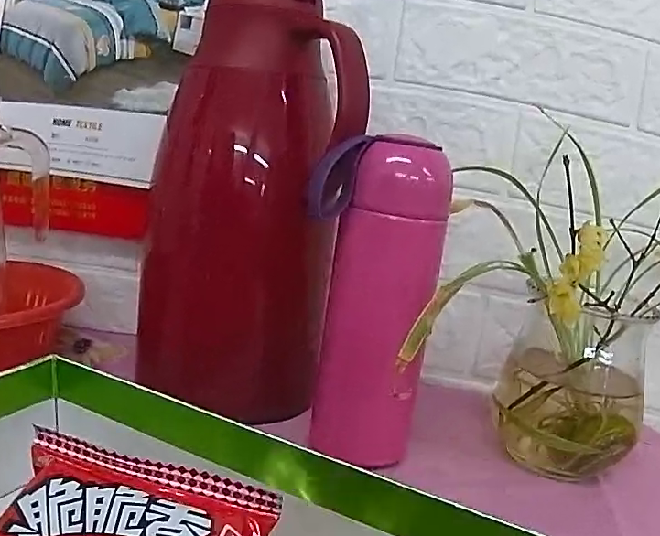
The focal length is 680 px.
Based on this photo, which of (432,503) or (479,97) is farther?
(479,97)

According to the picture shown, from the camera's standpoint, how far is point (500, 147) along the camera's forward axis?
52.4 cm

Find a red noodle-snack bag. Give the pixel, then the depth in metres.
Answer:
(124,527), 0.188 metres

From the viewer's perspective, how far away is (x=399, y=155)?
0.378m

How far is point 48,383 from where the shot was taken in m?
0.335

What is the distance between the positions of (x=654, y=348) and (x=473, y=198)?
0.661 ft

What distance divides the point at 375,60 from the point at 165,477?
40.2cm

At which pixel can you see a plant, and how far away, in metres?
(573, 390), 0.427 metres

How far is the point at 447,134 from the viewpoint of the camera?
52.8 centimetres

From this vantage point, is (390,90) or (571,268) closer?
(571,268)

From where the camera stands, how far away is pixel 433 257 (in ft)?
1.279

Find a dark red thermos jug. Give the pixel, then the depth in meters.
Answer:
(243, 207), 0.437 meters

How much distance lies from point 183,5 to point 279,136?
0.555 ft

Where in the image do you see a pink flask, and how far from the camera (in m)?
(381, 298), 0.390 m

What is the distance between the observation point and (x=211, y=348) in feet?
1.487

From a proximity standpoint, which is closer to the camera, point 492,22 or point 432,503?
point 432,503

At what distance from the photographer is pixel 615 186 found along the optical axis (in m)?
0.513

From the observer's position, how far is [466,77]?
517mm

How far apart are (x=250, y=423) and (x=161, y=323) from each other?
0.094 metres

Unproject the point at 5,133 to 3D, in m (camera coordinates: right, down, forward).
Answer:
(-0.242, -0.112, 0.472)

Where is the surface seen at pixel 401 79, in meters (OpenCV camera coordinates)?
(0.056, -0.151, 0.525)
